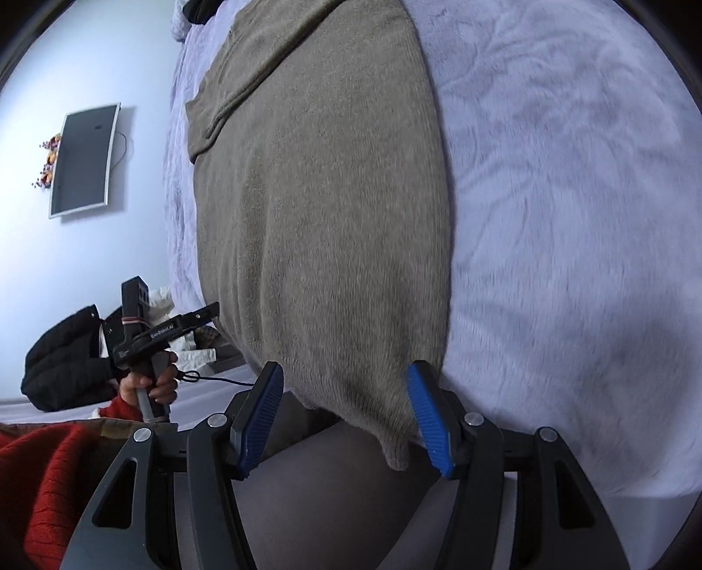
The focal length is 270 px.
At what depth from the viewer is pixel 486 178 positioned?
0.084 m

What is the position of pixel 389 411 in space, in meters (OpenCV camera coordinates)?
(0.023, 0.059, 0.131)

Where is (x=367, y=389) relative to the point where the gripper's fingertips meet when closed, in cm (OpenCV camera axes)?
(1.1, 1.2, 0.9)

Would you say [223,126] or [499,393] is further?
[223,126]

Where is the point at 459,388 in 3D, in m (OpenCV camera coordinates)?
(0.052, 0.041, 0.110)

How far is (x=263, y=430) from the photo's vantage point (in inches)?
3.20

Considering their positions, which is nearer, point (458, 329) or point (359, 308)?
point (458, 329)

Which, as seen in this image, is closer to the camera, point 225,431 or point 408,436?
point 225,431

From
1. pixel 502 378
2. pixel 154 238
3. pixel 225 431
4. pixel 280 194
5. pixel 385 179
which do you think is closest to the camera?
pixel 225 431

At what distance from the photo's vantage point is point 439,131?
0.092 m

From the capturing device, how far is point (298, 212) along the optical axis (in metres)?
0.163

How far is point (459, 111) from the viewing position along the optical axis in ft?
0.274

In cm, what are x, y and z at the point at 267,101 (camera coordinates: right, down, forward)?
(-7.0, -17.9, 19.0)

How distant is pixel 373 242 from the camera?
126 millimetres

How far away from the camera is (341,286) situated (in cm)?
14.0

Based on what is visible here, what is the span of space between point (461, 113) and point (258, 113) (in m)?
0.205

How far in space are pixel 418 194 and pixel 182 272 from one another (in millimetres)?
628

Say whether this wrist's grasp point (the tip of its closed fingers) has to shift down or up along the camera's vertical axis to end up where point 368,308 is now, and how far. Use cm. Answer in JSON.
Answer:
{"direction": "up", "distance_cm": 3.2}

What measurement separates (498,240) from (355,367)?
0.309 feet

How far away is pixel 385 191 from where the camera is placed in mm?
118

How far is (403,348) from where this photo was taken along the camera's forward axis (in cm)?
12.4

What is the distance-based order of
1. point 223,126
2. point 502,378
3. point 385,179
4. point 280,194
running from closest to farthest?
1. point 502,378
2. point 385,179
3. point 280,194
4. point 223,126

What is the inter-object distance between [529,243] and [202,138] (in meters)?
0.459

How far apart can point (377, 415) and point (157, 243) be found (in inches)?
66.81

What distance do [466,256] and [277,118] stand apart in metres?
0.183

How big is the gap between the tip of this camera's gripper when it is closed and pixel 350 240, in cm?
6.6

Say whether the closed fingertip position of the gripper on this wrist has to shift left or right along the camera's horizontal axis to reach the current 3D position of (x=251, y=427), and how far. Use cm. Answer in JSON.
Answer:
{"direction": "left", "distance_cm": 3.0}
